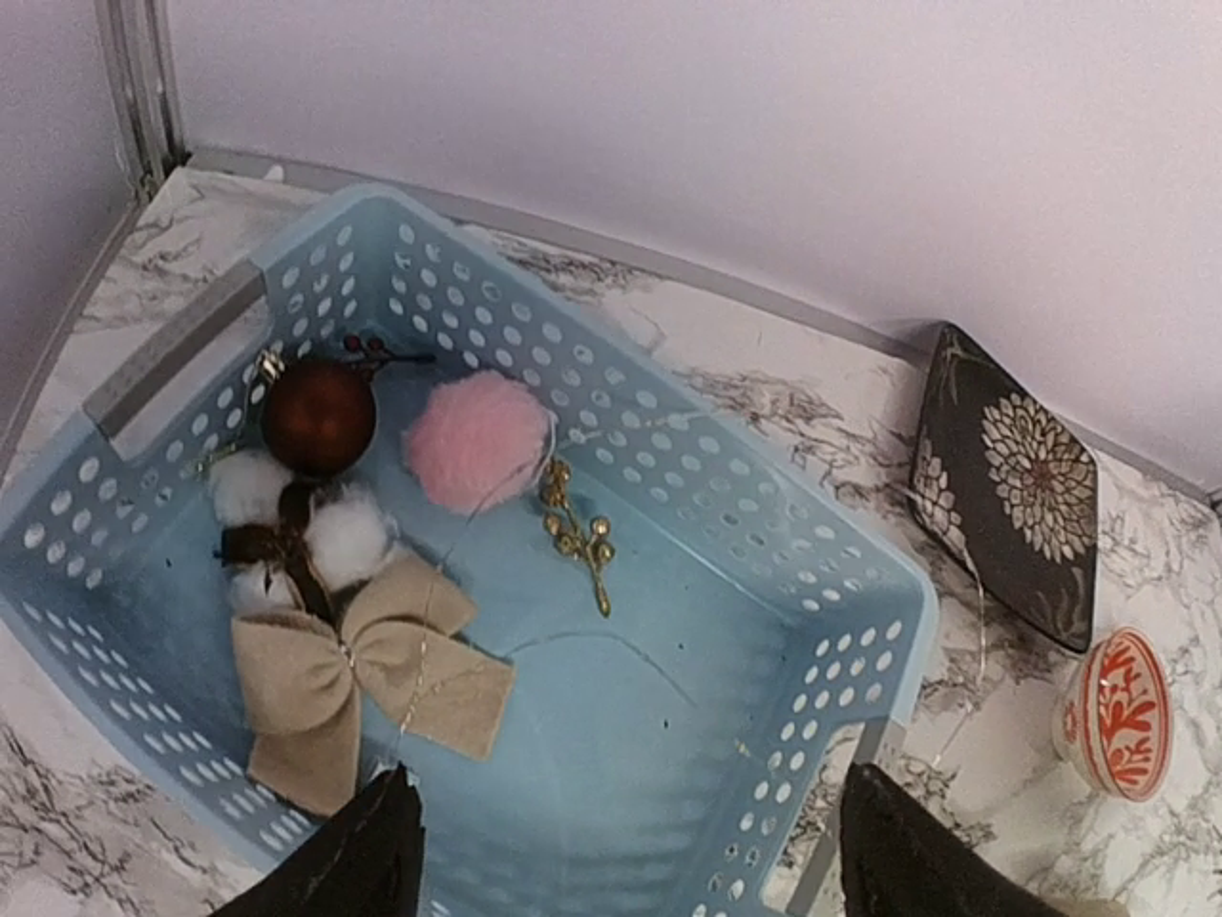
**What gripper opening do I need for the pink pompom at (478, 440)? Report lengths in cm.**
about 5.1 centimetres

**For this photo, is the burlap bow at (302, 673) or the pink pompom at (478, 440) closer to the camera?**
the burlap bow

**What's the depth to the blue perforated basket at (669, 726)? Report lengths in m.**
about 0.266 metres

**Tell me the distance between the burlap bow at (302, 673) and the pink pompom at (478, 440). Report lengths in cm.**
about 10.9 centimetres

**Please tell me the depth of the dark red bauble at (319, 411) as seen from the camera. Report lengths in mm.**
about 228 millimetres

